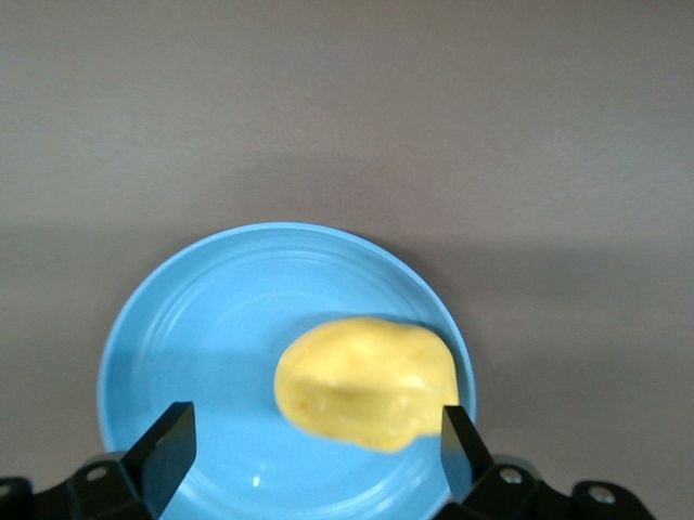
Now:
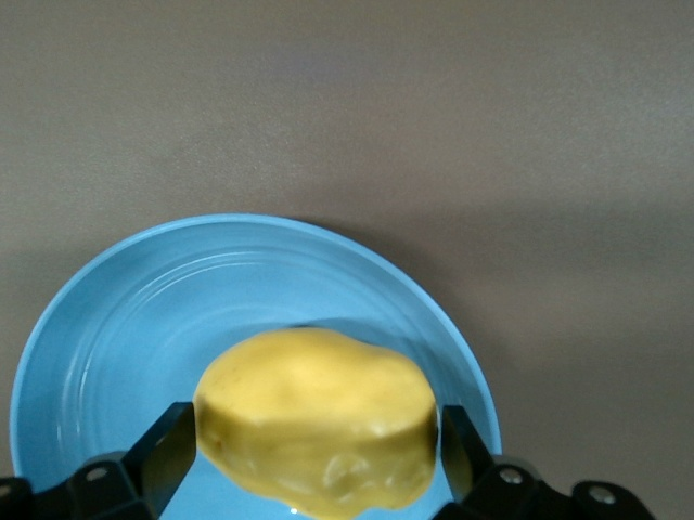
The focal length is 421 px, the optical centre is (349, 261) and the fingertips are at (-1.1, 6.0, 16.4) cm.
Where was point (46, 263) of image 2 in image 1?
[140, 240]
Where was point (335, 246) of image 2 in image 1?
[374, 255]
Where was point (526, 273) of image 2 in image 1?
[505, 292]
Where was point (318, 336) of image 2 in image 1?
[366, 321]
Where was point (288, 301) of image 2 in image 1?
[331, 292]
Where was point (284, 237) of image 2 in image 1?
[335, 245]
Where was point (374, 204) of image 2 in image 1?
[403, 228]
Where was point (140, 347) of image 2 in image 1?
[207, 315]
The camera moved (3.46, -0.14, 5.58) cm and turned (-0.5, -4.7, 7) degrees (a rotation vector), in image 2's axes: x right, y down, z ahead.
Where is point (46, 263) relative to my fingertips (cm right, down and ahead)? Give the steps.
Same point in image 1: (140, 240)
Lens distortion: small
Without the rotation = (140, 240) rotated by (0.5, 4.7, -7) degrees = (180, 260)
Disparity in x = 180 - 46 = 134 px
Pixels from centre = 180 - 349 = -169 px
Depth = (focal length · move right - pixels from centre · move ahead) / disparity = (421 · 3.46 - (-169) · 5.58) / 134 = (1456.66 - (-943.02)) / 134 = 2399.68 / 134 = 17.9 cm
Right of the camera ≈ -13.1 cm
Down from the camera ≈ 0.1 cm
Offset = (right, down, depth) - fingertips = (-13.1, 0.1, 17.9) - (-1.1, 6.0, 16.4) = (-12.0, -5.9, 1.5) cm
Between the fingers? no
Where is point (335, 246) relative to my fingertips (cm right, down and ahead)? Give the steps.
Same point in image 1: (374, 255)
Lens distortion: small
Without the rotation = (374, 255) rotated by (0.5, 4.7, -7) degrees = (408, 246)
Disparity in x = 408 - 335 = 73 px
Pixels from centre = 408 - 349 = 59 px
Depth = (focal length · move right - pixels from centre · move ahead) / disparity = (421 · 3.46 - 59 · 5.58) / 73 = (1456.66 - 329.22) / 73 = 1127.44 / 73 = 15.4 cm
Right of the camera = (x - centre x) · depth / focal length = (335 - 349) · 15.4 / 421 = -0.5 cm
Down from the camera = (y - centre y) · depth / focal length = (246 - 261) · 15.4 / 421 = -0.5 cm
Offset = (right, down, depth) - fingertips = (-0.5, -0.5, 15.4) - (-1.1, 6.0, 16.4) = (0.6, -6.5, -1.0) cm
Between the fingers? no
